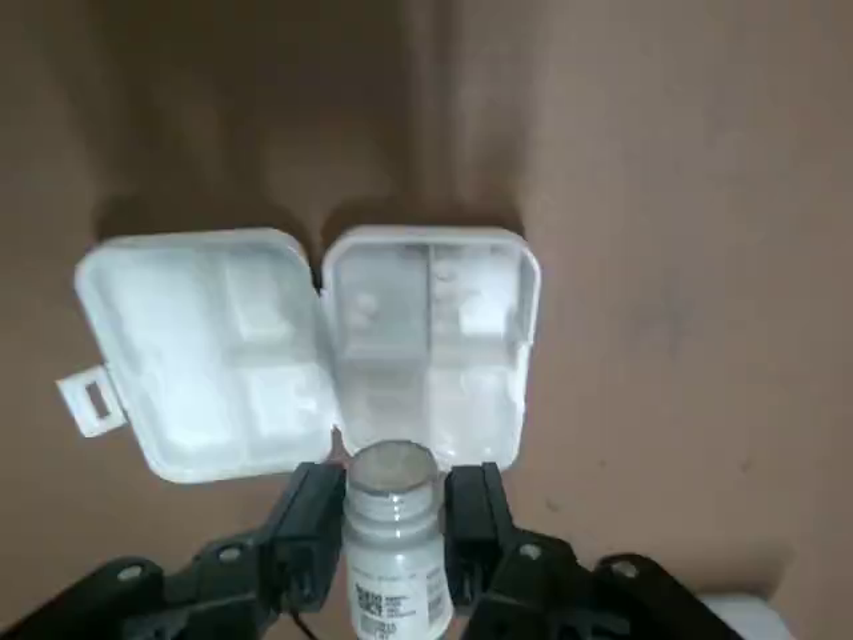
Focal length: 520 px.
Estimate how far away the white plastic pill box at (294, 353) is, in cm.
18.5
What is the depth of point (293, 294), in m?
0.18
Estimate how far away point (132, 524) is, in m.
0.27
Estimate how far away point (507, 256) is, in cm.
17.3
